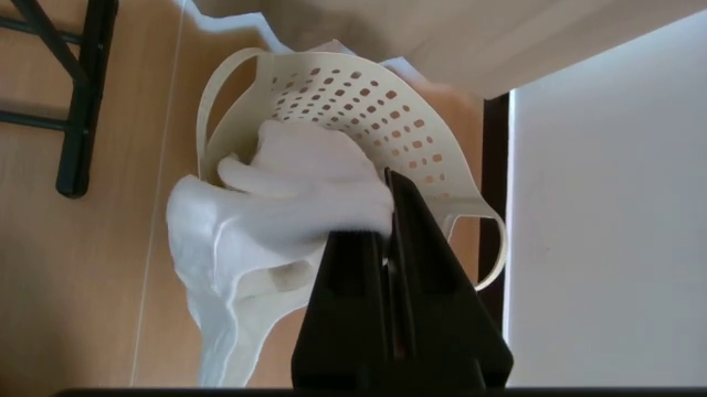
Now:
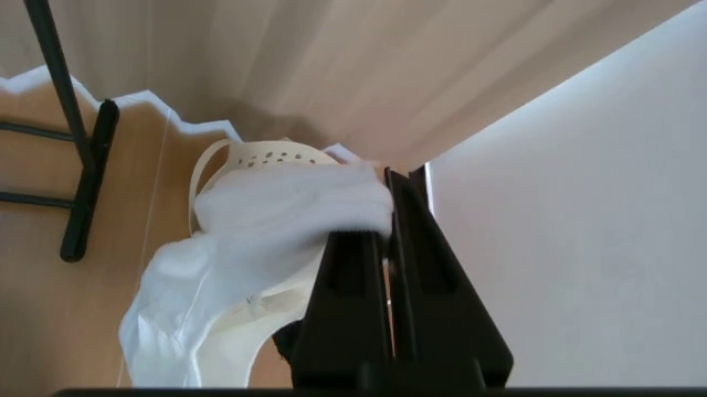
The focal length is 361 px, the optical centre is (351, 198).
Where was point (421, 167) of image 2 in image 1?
[504, 94]
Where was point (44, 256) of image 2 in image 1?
[39, 189]
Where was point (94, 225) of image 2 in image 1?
[96, 152]
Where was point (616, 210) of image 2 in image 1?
out of view
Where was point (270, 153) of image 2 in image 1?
[316, 70]
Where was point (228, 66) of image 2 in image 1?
out of view
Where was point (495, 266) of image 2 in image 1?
[595, 233]
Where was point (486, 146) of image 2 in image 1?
[612, 69]
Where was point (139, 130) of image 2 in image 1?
[145, 26]
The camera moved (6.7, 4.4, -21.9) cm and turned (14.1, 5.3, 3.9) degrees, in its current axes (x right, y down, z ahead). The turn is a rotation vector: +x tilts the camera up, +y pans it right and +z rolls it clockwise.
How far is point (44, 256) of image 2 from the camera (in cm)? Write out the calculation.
Match in image 1: (39, 189)
Lens distortion: too large to triangulate
Estimated depth ~ 77.8 cm
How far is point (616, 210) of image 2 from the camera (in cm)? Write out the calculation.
Match in image 1: out of view, so can't triangulate
Estimated depth ~ 74.8 cm
